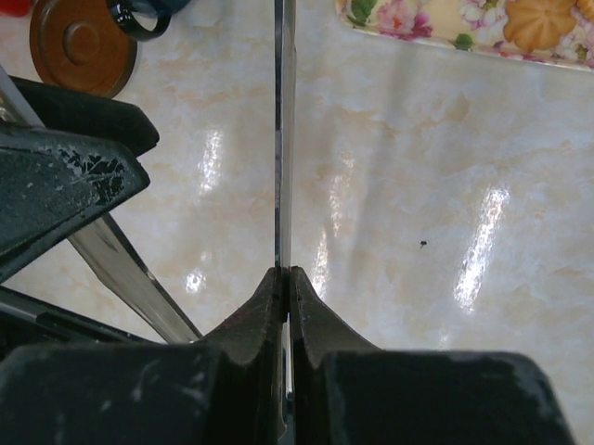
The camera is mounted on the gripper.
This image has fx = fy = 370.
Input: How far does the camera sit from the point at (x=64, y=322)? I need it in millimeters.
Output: 399mm.
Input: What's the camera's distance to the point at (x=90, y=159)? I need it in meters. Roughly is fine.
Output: 0.08m.
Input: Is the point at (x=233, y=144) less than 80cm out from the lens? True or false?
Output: True.
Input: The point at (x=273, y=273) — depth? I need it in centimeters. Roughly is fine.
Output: 13cm.
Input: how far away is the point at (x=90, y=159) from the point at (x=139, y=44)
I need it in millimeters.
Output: 300mm.
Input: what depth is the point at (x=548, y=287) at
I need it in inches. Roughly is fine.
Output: 11in.
